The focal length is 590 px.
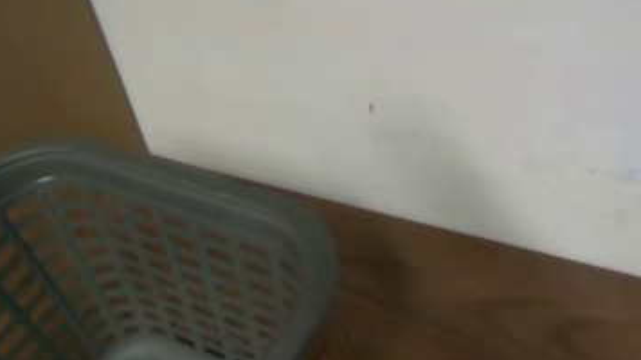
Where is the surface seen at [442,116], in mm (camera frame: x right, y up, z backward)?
(131, 69, -623)

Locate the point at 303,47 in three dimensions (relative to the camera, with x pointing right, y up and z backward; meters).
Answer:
(-0.017, 0.142, -0.634)

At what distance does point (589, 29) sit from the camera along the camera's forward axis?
493 millimetres

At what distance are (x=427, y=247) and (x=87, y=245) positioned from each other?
39.3 centimetres

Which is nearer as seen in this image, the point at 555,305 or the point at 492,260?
the point at 555,305

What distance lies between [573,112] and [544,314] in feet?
0.77

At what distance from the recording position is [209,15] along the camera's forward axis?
0.66 metres

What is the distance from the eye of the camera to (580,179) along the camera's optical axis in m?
0.60

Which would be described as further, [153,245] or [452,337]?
[452,337]

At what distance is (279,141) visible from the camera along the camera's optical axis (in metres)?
0.76

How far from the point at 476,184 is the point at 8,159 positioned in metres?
0.47

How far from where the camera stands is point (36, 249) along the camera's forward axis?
0.51 meters

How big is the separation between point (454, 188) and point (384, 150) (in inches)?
3.75

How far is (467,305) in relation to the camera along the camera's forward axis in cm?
66.1

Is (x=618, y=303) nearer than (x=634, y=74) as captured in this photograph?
No

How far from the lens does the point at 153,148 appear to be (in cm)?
87.7

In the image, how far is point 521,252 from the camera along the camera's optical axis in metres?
0.71

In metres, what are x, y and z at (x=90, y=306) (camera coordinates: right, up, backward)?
(-0.221, -0.123, -0.579)

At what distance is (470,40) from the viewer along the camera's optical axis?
21.59 inches

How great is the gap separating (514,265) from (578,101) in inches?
9.18

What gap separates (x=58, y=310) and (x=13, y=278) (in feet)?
0.22

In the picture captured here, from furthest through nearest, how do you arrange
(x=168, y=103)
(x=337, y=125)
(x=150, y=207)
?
(x=168, y=103) → (x=337, y=125) → (x=150, y=207)

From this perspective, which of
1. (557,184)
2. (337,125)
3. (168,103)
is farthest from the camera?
(168,103)
